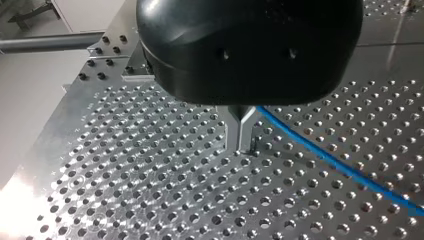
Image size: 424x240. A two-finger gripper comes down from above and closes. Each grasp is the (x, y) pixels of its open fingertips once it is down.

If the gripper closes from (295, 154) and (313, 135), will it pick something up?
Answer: Yes

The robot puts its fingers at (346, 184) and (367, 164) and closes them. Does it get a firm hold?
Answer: No

